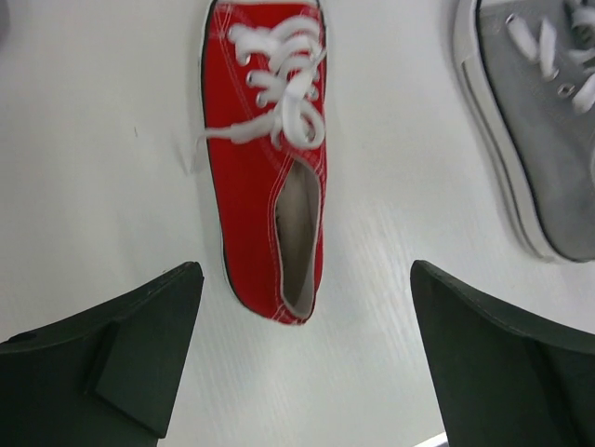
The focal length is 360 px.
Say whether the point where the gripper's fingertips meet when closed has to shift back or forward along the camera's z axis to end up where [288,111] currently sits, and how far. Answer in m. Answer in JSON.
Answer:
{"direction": "forward", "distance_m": 0.044}

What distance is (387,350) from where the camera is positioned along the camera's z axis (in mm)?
264

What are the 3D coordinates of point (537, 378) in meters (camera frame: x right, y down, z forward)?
(0.044, 0.029, 0.066)

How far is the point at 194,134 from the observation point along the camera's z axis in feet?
0.853

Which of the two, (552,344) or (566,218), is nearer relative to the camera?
(552,344)

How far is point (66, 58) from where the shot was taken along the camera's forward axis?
251mm

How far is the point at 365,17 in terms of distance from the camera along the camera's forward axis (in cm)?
29.3

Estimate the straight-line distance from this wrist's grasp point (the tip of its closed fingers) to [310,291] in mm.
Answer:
56

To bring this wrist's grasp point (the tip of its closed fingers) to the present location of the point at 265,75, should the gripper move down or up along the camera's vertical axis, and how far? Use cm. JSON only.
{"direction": "up", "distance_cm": 11.0}

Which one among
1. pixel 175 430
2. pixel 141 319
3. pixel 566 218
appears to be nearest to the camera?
pixel 141 319

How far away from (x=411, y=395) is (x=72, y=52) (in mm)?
344

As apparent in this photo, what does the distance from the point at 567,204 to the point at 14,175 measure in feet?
1.244

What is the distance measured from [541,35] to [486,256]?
0.164 meters

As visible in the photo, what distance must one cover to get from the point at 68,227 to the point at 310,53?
0.630 ft

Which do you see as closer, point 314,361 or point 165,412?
point 165,412

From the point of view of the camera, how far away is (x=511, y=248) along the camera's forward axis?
290mm

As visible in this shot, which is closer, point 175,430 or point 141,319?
point 141,319

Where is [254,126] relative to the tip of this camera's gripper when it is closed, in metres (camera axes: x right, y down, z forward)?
(-0.029, -0.077, 0.065)

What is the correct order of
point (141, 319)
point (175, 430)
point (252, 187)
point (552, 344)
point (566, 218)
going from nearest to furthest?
1. point (552, 344)
2. point (141, 319)
3. point (252, 187)
4. point (175, 430)
5. point (566, 218)

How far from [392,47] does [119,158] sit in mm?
227

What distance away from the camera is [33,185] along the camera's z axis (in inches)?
9.39

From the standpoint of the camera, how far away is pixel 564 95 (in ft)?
0.813

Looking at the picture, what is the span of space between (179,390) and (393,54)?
0.297 m

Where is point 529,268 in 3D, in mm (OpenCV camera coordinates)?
(184, 36, 291)

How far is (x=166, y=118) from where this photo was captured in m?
0.258

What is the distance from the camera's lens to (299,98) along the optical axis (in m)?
0.195

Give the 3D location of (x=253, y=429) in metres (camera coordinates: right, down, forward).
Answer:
(-0.033, 0.139, 0.243)
